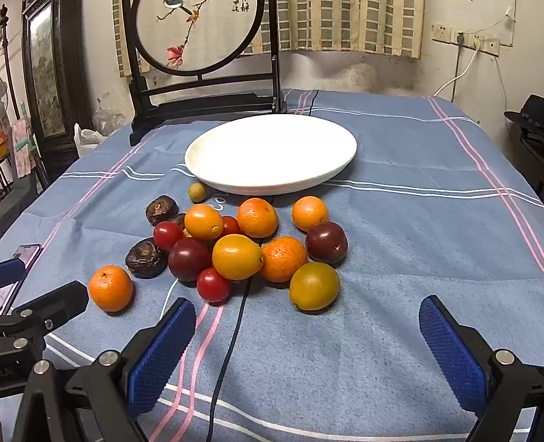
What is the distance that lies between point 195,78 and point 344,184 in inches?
19.08

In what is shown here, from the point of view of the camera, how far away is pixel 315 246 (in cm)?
24.4

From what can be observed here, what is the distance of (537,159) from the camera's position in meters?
0.691

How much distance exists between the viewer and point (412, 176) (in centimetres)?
35.8

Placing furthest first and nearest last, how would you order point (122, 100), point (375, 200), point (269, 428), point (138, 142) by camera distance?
1. point (122, 100)
2. point (138, 142)
3. point (375, 200)
4. point (269, 428)

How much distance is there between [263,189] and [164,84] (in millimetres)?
1310

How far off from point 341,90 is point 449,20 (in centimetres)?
61.8

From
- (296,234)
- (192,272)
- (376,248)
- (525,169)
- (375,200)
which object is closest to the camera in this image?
(192,272)

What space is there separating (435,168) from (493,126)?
3.476 feet

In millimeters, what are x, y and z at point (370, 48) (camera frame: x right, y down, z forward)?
(341, -642, 836)

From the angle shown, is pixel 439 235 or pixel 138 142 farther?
pixel 138 142

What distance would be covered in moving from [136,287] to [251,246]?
0.136 meters

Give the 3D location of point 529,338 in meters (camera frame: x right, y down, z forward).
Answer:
(0.216, 0.104, 0.144)

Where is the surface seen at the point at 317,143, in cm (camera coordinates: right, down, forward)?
(7.4, -12.8, 44.2)

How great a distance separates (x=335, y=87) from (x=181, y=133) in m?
0.841

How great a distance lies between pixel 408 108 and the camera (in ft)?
1.935

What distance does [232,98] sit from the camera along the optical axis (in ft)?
1.836

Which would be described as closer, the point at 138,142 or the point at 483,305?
the point at 483,305

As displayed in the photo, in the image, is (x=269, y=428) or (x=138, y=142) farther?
(x=138, y=142)

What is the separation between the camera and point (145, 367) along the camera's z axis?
0.071m

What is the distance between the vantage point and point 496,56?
0.772m

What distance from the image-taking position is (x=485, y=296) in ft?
0.624

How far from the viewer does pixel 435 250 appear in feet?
0.810
